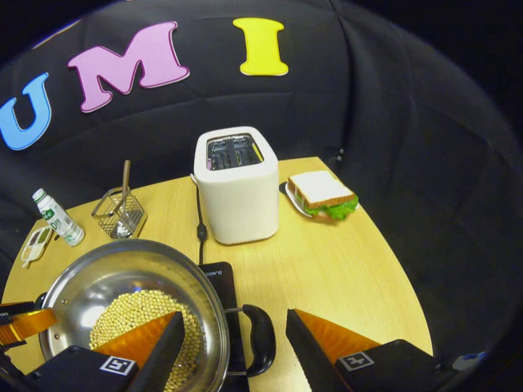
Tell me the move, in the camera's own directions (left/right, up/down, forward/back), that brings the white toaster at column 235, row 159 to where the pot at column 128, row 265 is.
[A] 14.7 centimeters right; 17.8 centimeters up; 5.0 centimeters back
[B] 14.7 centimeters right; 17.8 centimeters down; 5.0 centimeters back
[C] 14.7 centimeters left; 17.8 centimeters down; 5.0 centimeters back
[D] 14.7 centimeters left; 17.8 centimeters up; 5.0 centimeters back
C
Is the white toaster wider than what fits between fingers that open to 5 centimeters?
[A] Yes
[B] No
A
